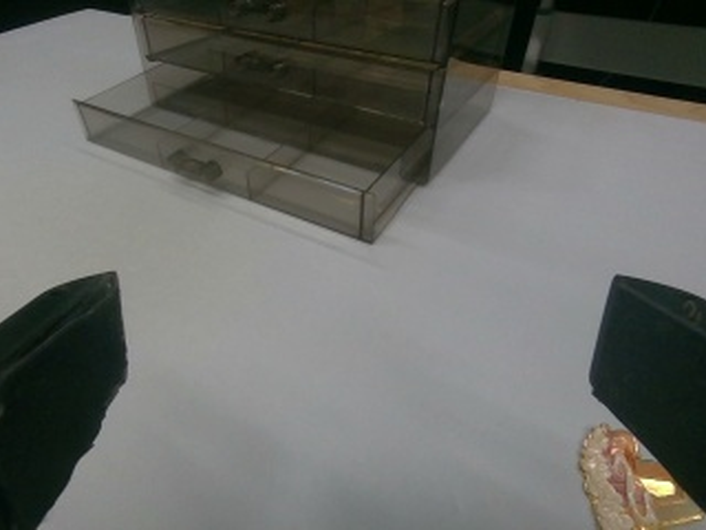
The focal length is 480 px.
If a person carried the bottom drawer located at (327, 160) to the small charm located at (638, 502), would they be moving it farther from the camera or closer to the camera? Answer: closer
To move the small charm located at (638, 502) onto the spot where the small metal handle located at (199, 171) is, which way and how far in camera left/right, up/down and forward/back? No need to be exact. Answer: 165mm to the left; 128mm up; 135mm forward
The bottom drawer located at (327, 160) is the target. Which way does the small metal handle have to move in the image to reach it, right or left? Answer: right
